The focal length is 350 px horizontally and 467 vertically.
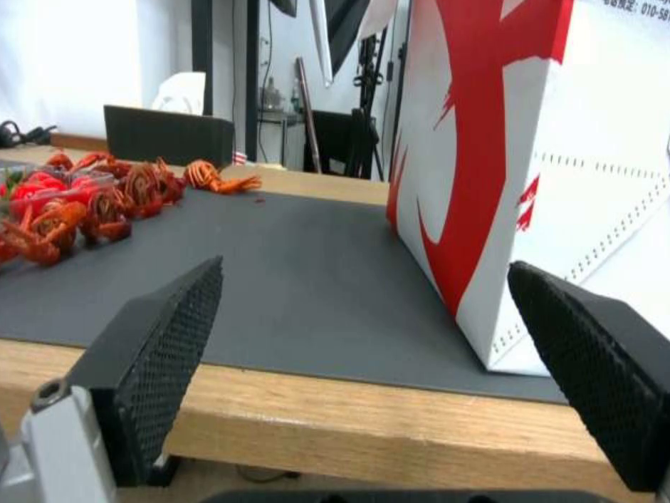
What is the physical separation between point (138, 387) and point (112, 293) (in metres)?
0.207

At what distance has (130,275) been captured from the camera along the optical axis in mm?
272

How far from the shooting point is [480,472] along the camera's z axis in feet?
0.518

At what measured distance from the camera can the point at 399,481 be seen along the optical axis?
16.1 cm

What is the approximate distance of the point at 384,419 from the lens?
16.7 cm

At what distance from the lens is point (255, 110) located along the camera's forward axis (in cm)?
142.3

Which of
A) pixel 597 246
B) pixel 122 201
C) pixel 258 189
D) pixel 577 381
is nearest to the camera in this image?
pixel 577 381

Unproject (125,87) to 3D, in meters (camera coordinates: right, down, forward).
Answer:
(-0.457, -0.269, 0.747)

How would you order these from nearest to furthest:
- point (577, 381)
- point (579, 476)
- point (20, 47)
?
point (577, 381)
point (579, 476)
point (20, 47)

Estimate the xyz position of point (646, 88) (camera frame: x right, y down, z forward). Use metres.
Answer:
(0.161, -0.063, 0.176)

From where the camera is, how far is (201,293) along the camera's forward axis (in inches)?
4.16

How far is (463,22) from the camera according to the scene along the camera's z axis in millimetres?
235

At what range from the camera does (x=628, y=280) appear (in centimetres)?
19.5

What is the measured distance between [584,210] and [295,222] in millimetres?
320

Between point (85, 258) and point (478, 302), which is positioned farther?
point (85, 258)

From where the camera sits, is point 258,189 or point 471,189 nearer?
point 471,189

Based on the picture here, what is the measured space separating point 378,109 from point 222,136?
206.3 cm

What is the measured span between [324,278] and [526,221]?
0.551ft

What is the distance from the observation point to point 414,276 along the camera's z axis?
32.3 cm

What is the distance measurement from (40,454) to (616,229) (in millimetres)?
247

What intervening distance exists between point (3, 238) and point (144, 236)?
0.369ft

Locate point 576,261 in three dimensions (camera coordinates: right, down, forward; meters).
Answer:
(0.134, 0.004, 0.190)
